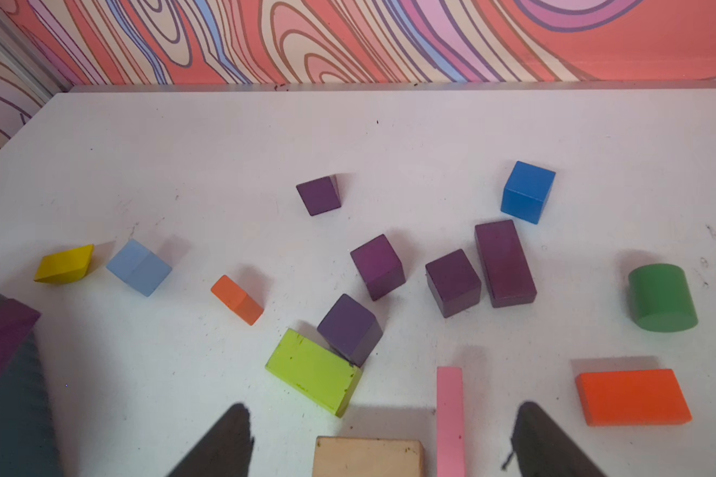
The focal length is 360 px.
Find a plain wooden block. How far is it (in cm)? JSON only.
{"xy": [368, 471], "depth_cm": 19.7}
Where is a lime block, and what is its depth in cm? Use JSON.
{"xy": [312, 371], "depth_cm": 24.7}
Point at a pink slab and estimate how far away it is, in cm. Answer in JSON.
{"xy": [450, 432], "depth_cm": 20.2}
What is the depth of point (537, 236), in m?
0.290
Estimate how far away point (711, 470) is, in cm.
19.5
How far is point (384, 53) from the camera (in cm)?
43.7
